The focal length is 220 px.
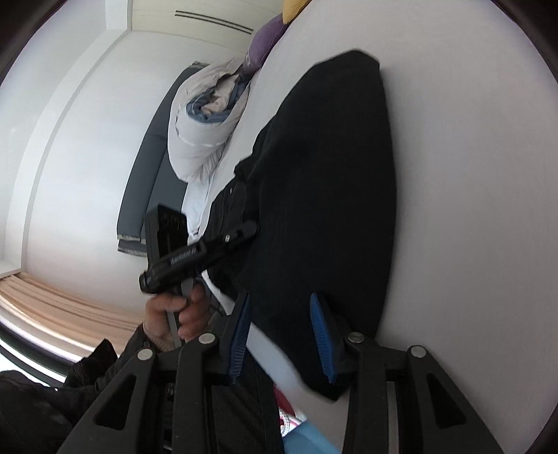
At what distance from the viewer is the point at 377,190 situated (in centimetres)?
10.0

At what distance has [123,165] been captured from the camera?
1.500 metres

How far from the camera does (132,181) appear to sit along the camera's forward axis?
1.435 m

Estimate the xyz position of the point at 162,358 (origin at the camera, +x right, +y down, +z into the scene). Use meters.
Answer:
(-0.044, 0.044, 0.064)

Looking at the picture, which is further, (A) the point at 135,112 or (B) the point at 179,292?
(A) the point at 135,112

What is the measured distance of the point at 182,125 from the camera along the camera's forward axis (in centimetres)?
80.3

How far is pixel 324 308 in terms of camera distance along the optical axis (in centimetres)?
9.9

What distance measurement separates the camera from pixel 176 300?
23.9cm

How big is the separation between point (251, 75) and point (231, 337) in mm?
1530

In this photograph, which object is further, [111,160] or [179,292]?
[111,160]

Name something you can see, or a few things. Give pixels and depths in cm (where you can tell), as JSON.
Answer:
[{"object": "pants", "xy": [324, 175]}, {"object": "rolled duvet", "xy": [206, 122], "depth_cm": 78.5}]

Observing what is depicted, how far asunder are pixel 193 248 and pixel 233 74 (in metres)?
1.331

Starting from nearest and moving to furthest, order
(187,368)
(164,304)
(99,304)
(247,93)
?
(187,368) < (164,304) < (247,93) < (99,304)

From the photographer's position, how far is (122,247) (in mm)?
1454

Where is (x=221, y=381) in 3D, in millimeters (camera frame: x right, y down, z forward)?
(-20, 48, 61)

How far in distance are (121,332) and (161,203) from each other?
1046 millimetres

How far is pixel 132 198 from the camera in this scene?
1.443 m
